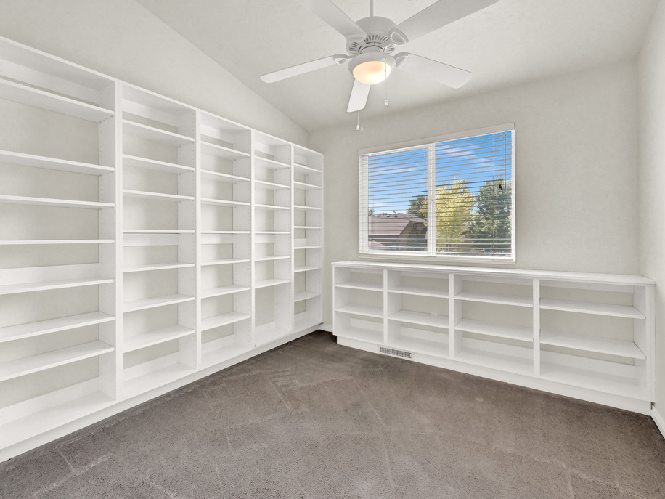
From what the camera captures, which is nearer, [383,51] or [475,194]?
[383,51]

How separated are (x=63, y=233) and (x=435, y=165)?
11.4 ft

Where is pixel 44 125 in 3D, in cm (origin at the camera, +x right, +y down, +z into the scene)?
(-200, -86, 230)

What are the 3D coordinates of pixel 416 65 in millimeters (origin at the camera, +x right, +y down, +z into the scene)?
(506, -1113, 2004)

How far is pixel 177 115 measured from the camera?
118 inches

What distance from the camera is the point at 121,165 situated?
7.96 feet

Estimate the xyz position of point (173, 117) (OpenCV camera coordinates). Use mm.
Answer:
(-1449, -1207, 3023)

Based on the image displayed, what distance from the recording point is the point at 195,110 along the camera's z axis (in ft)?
9.48

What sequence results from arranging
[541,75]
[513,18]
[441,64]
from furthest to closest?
[541,75]
[513,18]
[441,64]

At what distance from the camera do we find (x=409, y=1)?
2368 millimetres

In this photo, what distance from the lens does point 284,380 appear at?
9.92ft

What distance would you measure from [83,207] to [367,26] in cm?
230

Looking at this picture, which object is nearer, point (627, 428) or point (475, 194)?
point (627, 428)

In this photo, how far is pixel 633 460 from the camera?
193 centimetres

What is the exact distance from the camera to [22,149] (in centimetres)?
220

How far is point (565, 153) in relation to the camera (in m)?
3.00

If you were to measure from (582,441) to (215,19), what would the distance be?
4212mm

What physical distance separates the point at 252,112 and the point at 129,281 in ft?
7.41

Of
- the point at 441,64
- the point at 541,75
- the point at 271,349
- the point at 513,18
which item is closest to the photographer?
the point at 441,64

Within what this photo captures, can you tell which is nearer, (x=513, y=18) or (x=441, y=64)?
(x=441, y=64)

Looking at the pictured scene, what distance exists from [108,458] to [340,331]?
2.49 meters

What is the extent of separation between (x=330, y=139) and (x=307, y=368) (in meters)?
2.93

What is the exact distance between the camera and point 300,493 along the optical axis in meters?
1.69
